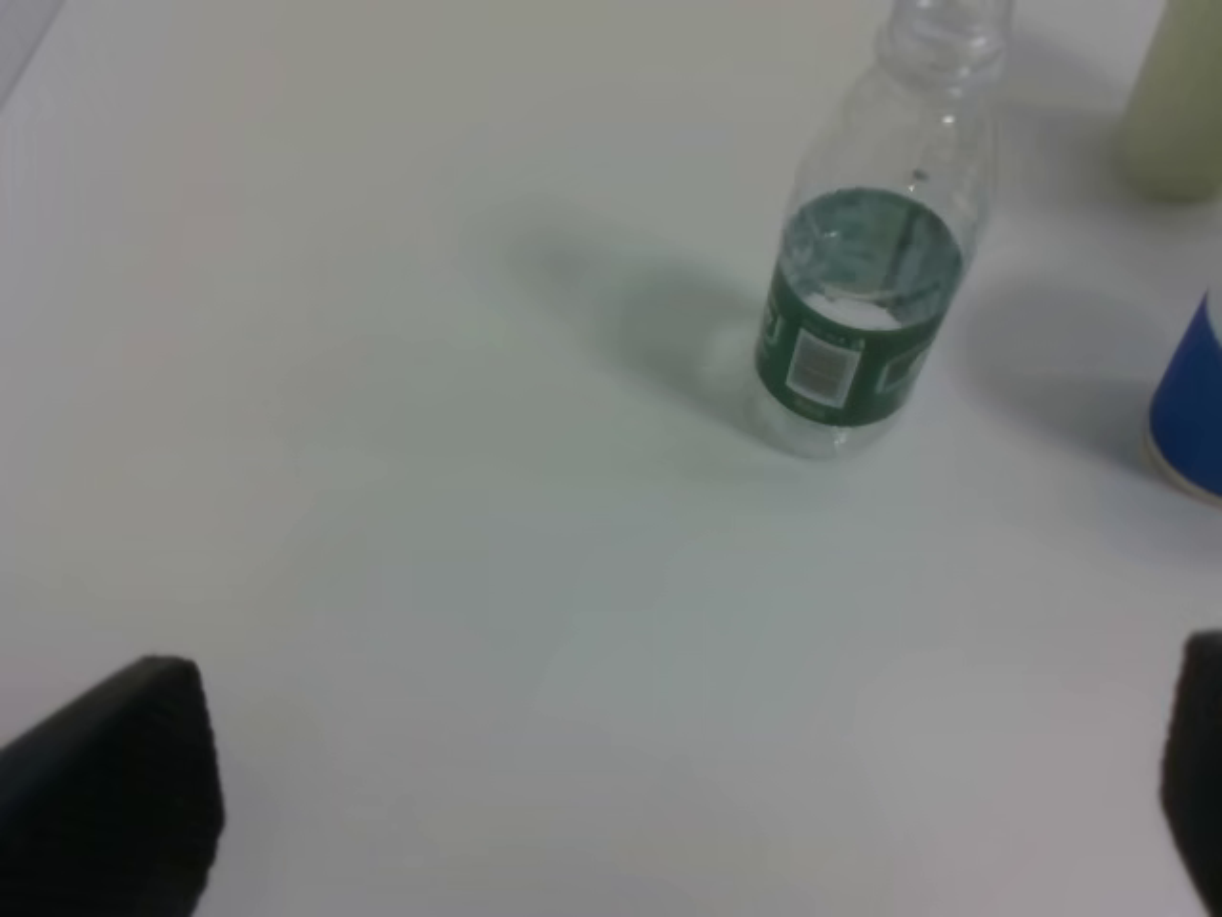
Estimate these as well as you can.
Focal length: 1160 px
estimated 3D distance, the label near x=867, y=249 to the bottle near x=892, y=195 (inches): 0.6
the label near x=867, y=249 - width (inches): 2.1
the pale yellow-green tumbler camera distance (inches): 18.7
